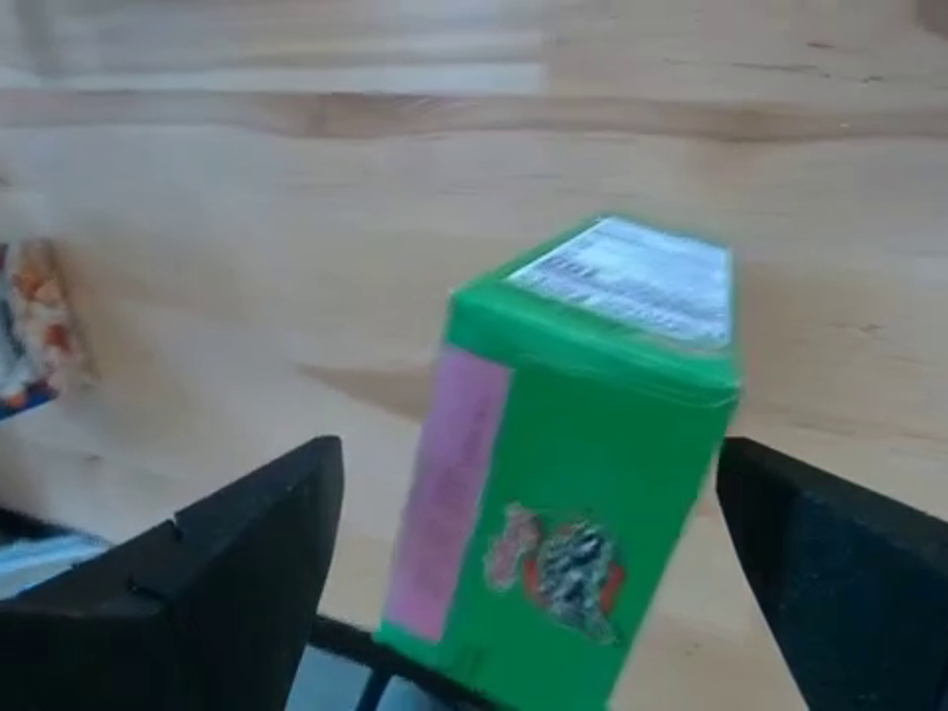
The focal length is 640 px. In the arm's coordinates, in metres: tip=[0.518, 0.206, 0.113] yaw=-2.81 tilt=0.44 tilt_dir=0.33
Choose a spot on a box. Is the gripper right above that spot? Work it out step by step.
Box: at (587, 427)
Spot straight below the gripper: (530, 466)
Offset right in the picture ≈ 0.011 m
Offset up in the picture ≈ 0.013 m
Picture right, in the arm's axes = (cos(yaw), sin(yaw)) = (cos(-2.81), sin(-2.81)) = (-0.946, -0.326)
Picture up, in the arm's axes = (-sin(yaw), cos(yaw)) = (0.326, -0.946)
Move = offset right · picture right + offset up · picture up = 0.011 · (-0.946, -0.326) + 0.013 · (0.326, -0.946) = (-0.006, -0.016) m
New position = tip + move = (0.518, 0.206) + (-0.006, -0.016) = (0.512, 0.190) m
Distance to move = √((-0.006)² + (-0.016)²) = 0.017 m
Lined up (within 0.02 m)? 0.017 < 0.02, so yes
